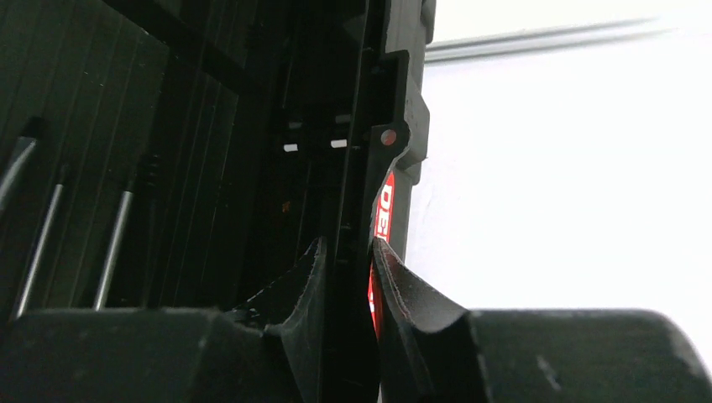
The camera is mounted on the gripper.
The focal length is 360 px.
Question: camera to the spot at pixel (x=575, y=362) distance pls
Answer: The camera is 0.030 metres from the spot at pixel (x=575, y=362).

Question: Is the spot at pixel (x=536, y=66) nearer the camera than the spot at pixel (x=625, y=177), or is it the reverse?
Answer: Going with the spot at pixel (x=625, y=177).

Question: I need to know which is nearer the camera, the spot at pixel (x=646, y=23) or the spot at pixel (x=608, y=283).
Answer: I'd say the spot at pixel (x=608, y=283).

